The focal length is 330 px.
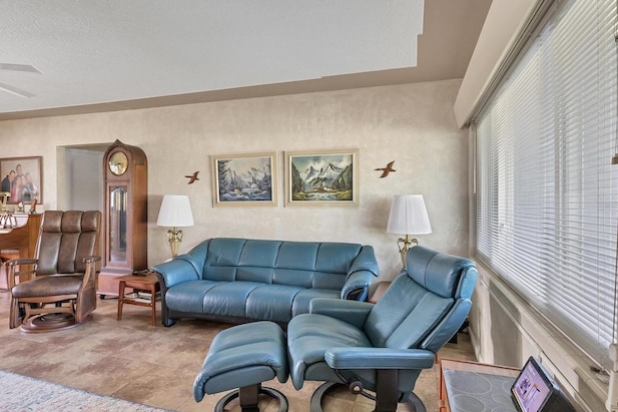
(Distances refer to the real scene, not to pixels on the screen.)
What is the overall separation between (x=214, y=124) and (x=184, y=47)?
1.88 m

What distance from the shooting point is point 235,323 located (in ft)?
11.1

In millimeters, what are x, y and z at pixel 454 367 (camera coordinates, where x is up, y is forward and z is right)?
(-672, 1385, 605)

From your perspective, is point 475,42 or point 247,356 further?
point 475,42

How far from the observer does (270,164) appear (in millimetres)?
4126

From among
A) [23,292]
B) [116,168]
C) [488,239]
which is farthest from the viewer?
[116,168]

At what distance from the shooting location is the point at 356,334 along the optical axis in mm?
2269

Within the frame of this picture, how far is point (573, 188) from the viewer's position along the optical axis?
49.2 inches

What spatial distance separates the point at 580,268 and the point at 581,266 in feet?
0.04

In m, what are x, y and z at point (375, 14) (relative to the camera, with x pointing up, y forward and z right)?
(1.18, 2.06, 0.41)

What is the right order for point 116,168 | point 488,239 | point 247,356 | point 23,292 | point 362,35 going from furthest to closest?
point 116,168 > point 23,292 > point 488,239 > point 362,35 > point 247,356

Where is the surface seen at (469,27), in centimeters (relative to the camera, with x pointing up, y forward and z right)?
(129, 240, 116)

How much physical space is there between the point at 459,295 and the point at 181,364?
7.23ft

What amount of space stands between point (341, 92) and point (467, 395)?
331 centimetres

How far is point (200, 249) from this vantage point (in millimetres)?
4070

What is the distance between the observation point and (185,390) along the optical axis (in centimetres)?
233

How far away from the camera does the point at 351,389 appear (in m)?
1.75

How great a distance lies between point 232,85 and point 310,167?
4.04ft

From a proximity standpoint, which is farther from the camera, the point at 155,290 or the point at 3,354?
the point at 155,290

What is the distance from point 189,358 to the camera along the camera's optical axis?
9.24ft

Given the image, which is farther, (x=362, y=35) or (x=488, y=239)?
(x=488, y=239)

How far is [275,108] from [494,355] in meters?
3.32

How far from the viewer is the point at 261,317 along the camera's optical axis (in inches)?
125
